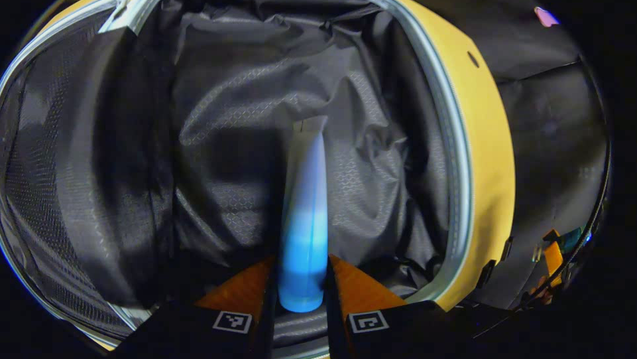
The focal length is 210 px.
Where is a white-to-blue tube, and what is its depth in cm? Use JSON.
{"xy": [299, 281], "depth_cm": 10.1}
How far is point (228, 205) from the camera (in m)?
0.13
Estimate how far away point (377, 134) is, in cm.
18.2
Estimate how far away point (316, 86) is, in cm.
16.6
